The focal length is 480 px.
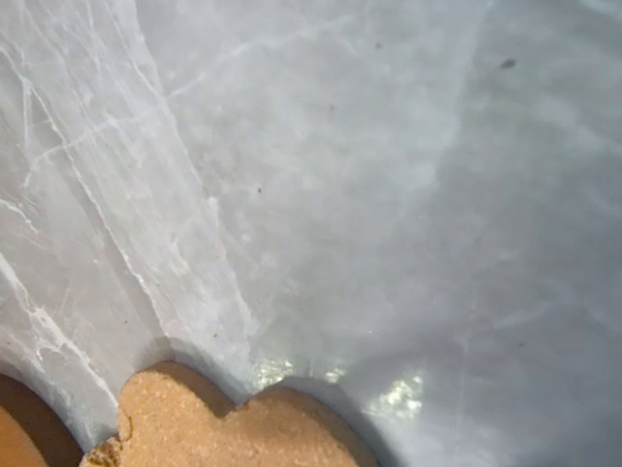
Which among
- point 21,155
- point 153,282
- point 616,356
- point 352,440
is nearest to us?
point 616,356

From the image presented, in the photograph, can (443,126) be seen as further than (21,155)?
No

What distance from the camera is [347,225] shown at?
99mm

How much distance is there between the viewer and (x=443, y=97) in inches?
3.43

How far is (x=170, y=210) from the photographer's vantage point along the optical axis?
0.123 m

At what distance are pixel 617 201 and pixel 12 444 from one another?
0.182 meters

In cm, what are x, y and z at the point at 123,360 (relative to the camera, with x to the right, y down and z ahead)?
(-5.5, 3.6, 13.8)

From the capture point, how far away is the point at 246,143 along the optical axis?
0.358 ft

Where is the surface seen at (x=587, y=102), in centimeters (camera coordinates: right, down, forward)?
(4.3, -1.9, 7.6)

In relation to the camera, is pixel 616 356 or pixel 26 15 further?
pixel 26 15

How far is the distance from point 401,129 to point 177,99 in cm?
5.7

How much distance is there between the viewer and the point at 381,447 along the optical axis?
0.324 ft

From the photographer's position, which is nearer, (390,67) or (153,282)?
(390,67)

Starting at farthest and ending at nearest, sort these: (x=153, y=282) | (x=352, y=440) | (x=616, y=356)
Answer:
(x=153, y=282)
(x=352, y=440)
(x=616, y=356)

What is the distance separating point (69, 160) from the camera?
14.0 centimetres

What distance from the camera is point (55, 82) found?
5.50 inches

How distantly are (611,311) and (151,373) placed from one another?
0.344ft

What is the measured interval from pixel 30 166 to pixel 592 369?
15.7cm

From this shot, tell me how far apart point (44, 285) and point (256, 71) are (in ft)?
0.327

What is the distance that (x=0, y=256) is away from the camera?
0.540 feet

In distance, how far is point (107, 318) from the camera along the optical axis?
0.140 meters

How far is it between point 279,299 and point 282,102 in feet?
0.132

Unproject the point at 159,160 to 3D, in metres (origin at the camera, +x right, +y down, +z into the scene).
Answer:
(-0.038, -0.017, 0.123)
